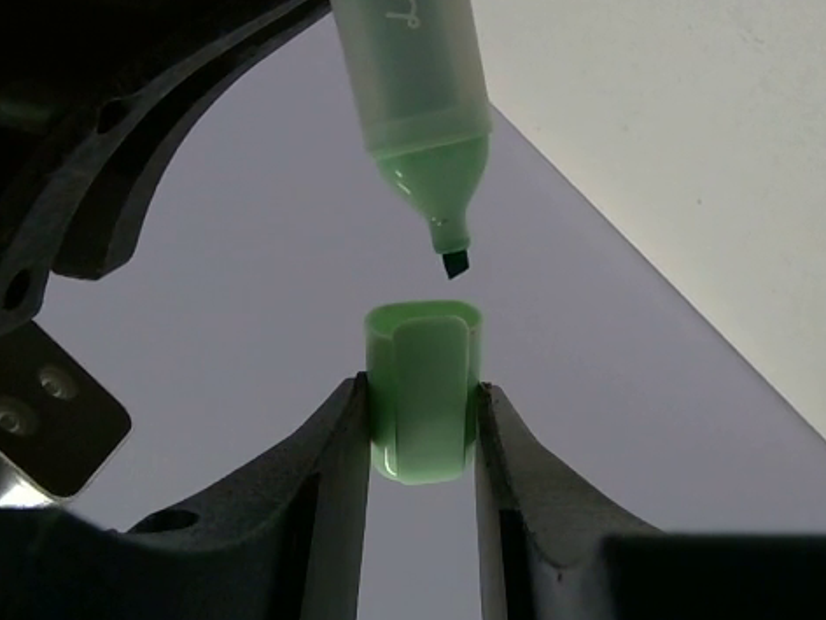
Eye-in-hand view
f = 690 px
Query: Would the pale green cap at [422, 389] make it through a 0.01 meters-wide passage?
a: Yes b: No
Result: b
Query: I'd like the distance from the camera to the pale green cap at [422, 389].
a: 0.245 meters b: 0.137 meters c: 0.077 meters d: 0.043 meters
Result: b
Query: Give me the depth of the green pen at [417, 67].
a: 0.853 meters b: 0.438 meters c: 0.225 meters d: 0.116 meters
Result: d
